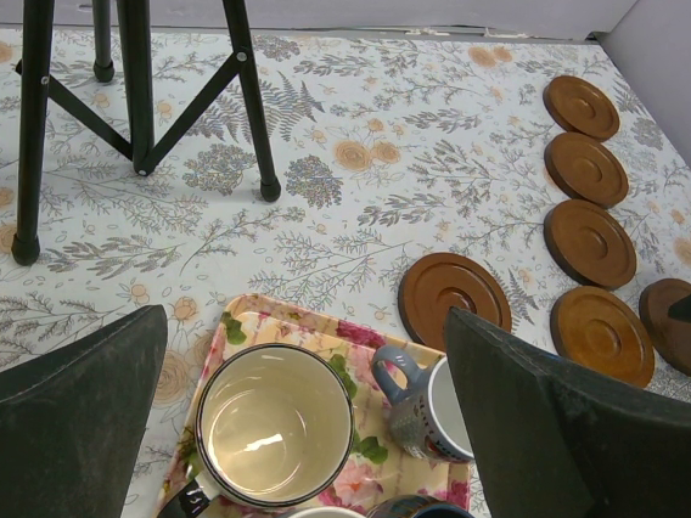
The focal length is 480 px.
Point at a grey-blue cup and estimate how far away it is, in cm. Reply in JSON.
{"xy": [426, 426], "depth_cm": 29.9}
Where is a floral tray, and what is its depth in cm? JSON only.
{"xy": [381, 472], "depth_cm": 35.2}
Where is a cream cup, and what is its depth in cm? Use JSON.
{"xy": [275, 407], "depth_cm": 34.6}
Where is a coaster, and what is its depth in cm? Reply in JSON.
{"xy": [596, 330], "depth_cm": 46.7}
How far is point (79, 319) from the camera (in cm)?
35.0
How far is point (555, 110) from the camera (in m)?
0.620
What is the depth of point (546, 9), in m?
0.705
